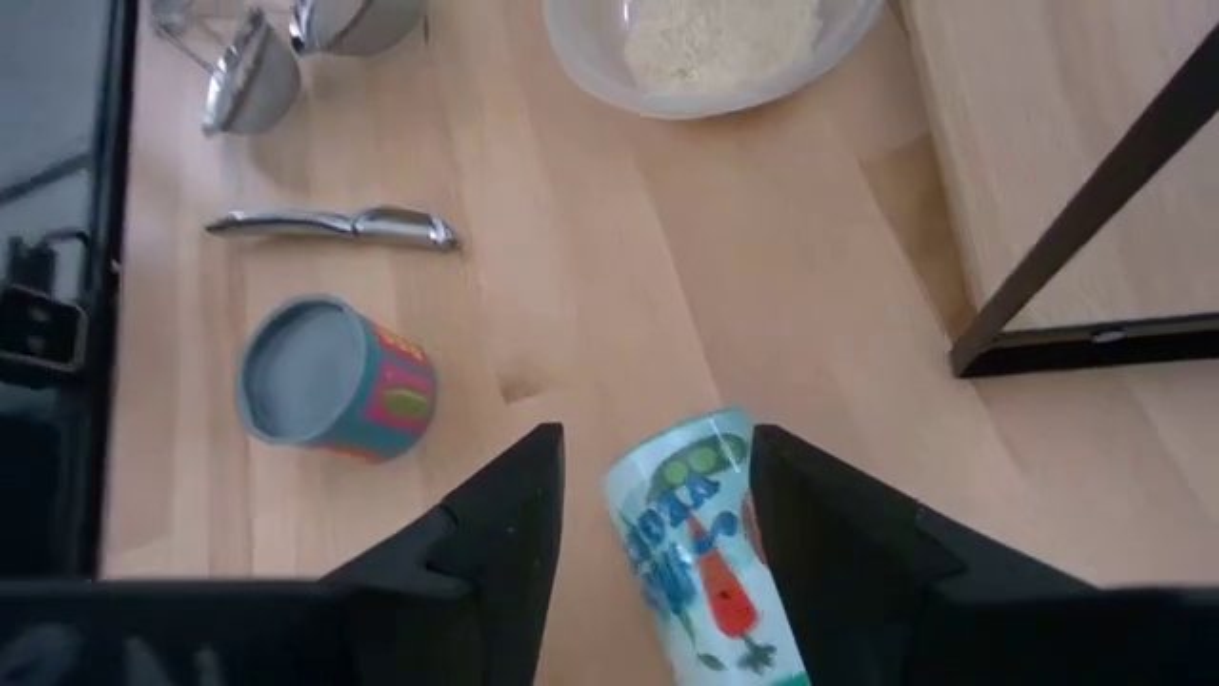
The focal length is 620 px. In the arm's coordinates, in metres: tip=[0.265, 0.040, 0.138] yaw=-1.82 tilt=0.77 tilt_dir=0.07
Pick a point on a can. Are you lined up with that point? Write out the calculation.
Can: at (690, 538)
Where the gripper would land, going straight down: (728, 503)
Gap right in the picture ≈ -0.013 m
Gap up in the picture ≈ -0.010 m
Picture right, in the arm's axes = (cos(yaw), sin(yaw)) = (cos(-1.82), sin(-1.82)) = (-0.247, -0.969)
Picture up, in the arm's axes = (-sin(yaw), cos(yaw)) = (0.969, -0.247)
Move = gap right × picture right + gap up × picture up = -0.013 × (-0.247, -0.969) + (-0.010) × (0.969, -0.247) = (-0.006, 0.015) m
Goal = tip + move = (0.265, 0.040) + (-0.006, 0.015) = (0.259, 0.055) m
Distance to move = √((-0.006)² + 0.015²) = 0.016 m
Lined up (within 0.02 m)? 0.016 < 0.02, so yes
